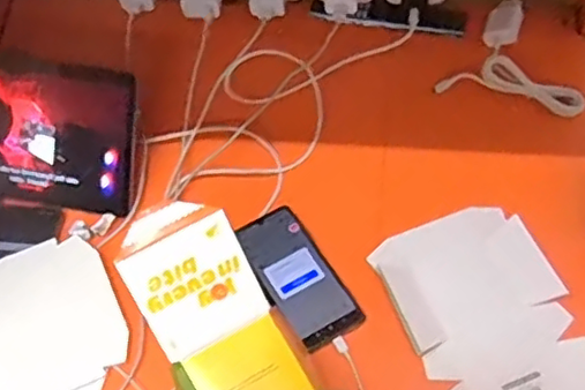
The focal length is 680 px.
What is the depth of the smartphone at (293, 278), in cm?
75.3
